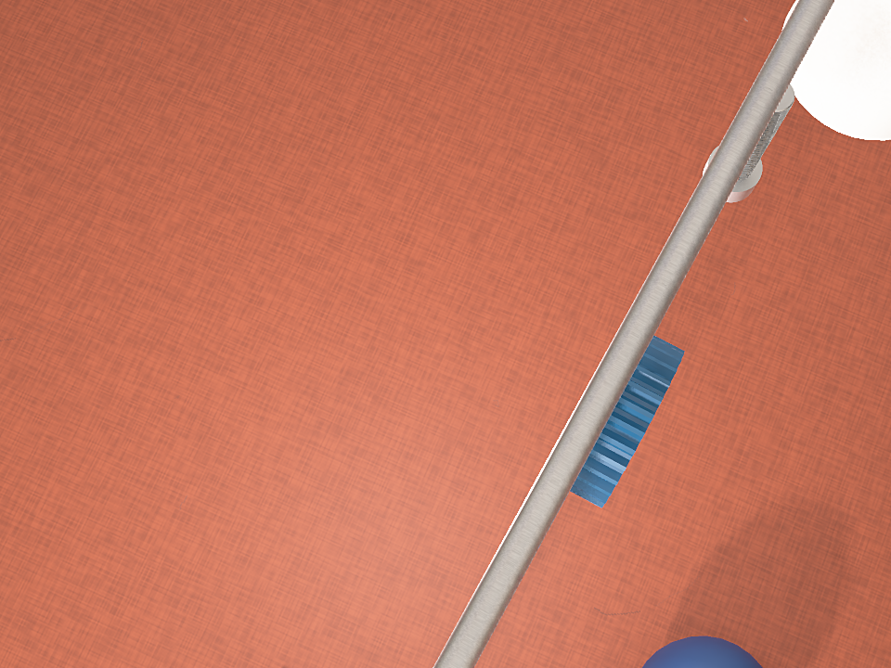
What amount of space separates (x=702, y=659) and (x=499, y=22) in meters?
0.39

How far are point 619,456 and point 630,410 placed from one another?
0.041ft

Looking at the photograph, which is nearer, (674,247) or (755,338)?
(674,247)

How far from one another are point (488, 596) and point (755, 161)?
0.646 feet

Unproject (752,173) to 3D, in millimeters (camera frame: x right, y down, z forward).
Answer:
(105, -55, 484)

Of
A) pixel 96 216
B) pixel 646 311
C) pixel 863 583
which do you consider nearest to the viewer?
pixel 646 311

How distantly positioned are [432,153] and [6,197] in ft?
0.81

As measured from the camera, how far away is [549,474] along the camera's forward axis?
35.1 centimetres

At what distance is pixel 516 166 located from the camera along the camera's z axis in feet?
2.72

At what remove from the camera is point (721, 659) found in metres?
0.69

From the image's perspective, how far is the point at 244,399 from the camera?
791 mm

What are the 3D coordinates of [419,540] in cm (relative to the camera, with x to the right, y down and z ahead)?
(-1.4, 11.2, 77.2)

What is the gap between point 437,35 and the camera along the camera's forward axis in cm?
85.1

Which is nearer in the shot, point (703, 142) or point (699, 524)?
point (699, 524)

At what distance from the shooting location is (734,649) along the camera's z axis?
27.77 inches

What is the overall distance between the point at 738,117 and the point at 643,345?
69 millimetres

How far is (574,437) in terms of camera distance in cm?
35.3

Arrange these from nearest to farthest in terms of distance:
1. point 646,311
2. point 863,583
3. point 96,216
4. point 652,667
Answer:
point 646,311, point 652,667, point 863,583, point 96,216

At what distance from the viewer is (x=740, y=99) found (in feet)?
2.76

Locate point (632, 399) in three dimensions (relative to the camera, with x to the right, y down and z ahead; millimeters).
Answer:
(49, 17, 372)

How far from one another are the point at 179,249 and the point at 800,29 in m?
0.50

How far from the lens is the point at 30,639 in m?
0.76

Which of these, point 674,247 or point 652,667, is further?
point 652,667
